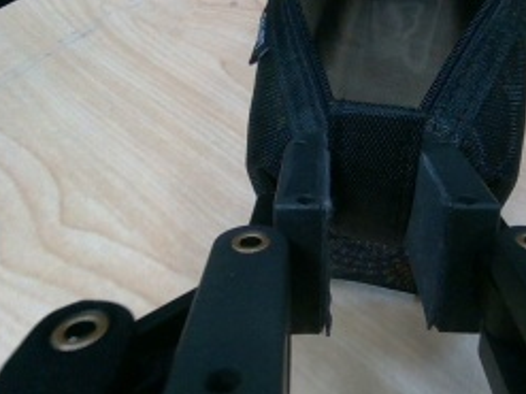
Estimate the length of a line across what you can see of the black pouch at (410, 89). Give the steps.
Real size ≈ 6.2 cm
Endpoints: (256, 79), (524, 97)
Apparent size = √((524 - 256)² + (97 - 79)²) = 269 px
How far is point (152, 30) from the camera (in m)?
0.278
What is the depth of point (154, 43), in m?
0.268
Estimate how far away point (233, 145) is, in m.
0.208
